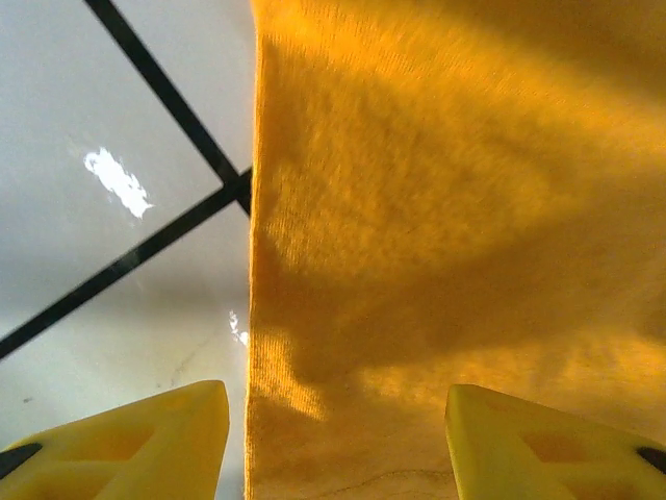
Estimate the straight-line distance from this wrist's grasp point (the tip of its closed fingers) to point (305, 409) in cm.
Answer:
1.6

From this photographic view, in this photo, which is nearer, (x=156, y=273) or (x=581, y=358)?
(x=156, y=273)

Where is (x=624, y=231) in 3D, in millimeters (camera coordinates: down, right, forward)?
(-5, 72, 99)

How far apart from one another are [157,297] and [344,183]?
4.9 cm

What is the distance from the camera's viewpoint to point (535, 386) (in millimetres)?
115

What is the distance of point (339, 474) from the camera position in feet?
0.39

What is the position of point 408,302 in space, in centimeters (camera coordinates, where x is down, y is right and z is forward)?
(1.2, 1.9, 10.0)

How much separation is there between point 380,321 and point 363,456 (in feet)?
0.14

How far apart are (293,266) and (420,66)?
49 mm

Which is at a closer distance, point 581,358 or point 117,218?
point 117,218

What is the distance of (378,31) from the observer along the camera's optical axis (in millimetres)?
77

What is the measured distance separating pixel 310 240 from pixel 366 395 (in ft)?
0.15

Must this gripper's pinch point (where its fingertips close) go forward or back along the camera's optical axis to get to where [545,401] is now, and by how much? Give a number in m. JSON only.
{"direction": "forward", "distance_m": 0.024}

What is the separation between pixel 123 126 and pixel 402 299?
71 millimetres

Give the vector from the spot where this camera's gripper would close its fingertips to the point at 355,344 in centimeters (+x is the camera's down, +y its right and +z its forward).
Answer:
(-1.2, 0.5, 0.8)

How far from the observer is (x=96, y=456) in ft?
0.22

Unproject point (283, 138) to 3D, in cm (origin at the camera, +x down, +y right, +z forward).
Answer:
(-2.3, -0.9, 8.2)

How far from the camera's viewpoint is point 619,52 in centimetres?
8.3

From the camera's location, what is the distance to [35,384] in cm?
9.6

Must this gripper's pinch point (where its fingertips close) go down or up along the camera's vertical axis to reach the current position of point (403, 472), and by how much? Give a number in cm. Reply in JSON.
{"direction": "down", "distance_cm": 3.1}

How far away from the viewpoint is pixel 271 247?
0.293 feet

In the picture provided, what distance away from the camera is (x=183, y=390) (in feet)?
0.28

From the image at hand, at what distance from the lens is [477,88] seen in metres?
0.08

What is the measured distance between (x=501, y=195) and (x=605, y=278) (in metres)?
0.04
